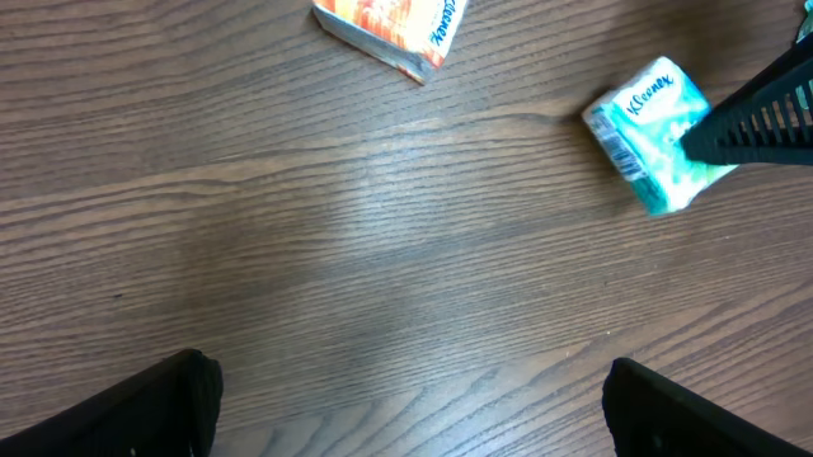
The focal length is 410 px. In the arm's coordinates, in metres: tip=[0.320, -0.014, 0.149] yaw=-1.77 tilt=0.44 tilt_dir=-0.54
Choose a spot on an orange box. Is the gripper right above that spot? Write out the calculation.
Orange box: pixel (402, 31)
Where the gripper would land: (365, 272)
Error right in the image ≈ 0.016 m
Error up in the image ≈ 0.133 m
Image right, in the arm's axes = (cos(yaw), sin(yaw)) = (cos(-1.77), sin(-1.77)) = (-0.198, -0.980)
Image up, in the arm's axes = (-sin(yaw), cos(yaw)) = (0.980, -0.198)
Move = error right × image right + error up × image up = 0.016 × (-0.198, -0.980) + 0.133 × (0.980, -0.198) = (0.127, -0.042) m
Goal = tip + move = (0.320, -0.014) + (0.127, -0.042) = (0.447, -0.056) m
Length of the move = √(0.127² + (-0.042)²) = 0.134 m
Lined up (within 0.02 m)? 0.134 ≥ 0.02, so no
